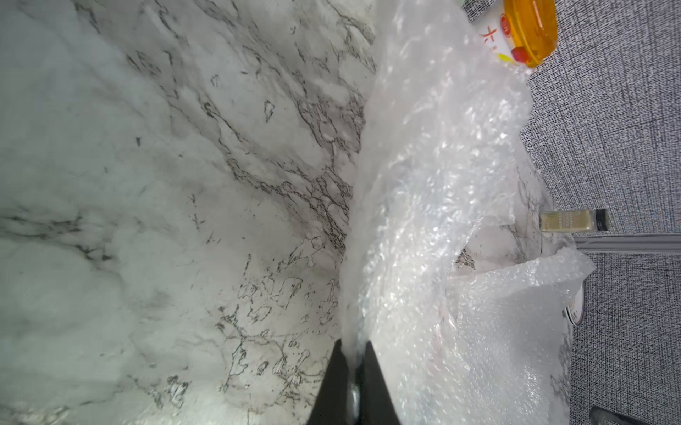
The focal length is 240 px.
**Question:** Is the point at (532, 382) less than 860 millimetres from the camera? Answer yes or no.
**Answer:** yes

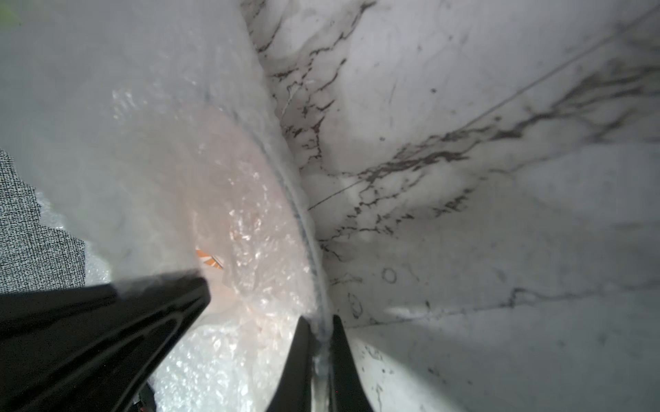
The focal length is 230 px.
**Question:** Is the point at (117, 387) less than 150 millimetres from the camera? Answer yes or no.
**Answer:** yes

